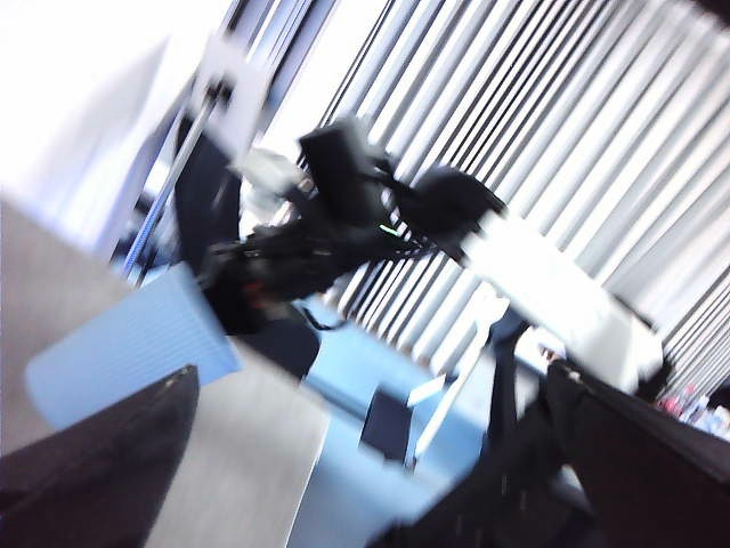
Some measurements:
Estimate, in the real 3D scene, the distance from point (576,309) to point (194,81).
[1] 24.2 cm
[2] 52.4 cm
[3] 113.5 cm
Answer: [3] 113.5 cm
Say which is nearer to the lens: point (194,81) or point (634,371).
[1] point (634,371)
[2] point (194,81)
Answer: [1] point (634,371)
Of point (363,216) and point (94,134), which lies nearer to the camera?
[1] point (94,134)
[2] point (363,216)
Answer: [2] point (363,216)
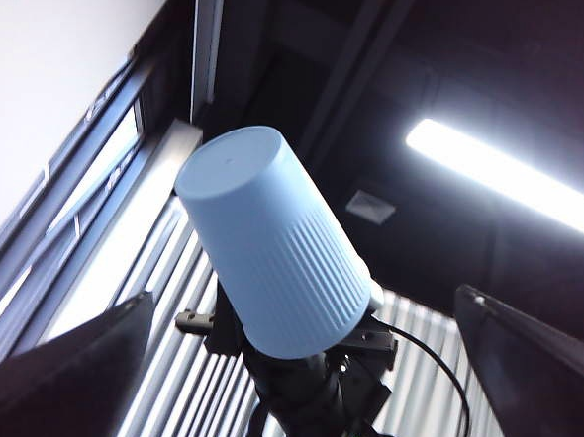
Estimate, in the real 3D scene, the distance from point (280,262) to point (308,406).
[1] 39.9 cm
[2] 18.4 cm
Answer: [2] 18.4 cm
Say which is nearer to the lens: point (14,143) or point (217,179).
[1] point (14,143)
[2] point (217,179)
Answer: [2] point (217,179)
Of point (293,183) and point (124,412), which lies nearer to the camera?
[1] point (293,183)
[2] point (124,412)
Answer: [2] point (124,412)
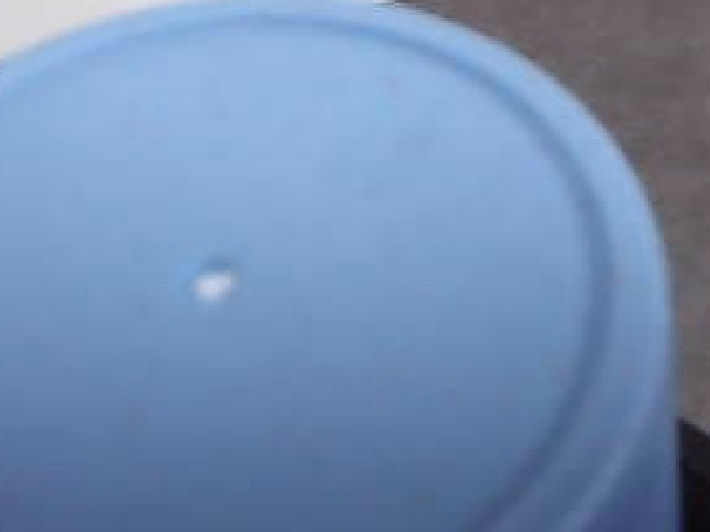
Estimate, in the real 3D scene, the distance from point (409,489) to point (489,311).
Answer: 1.3 cm
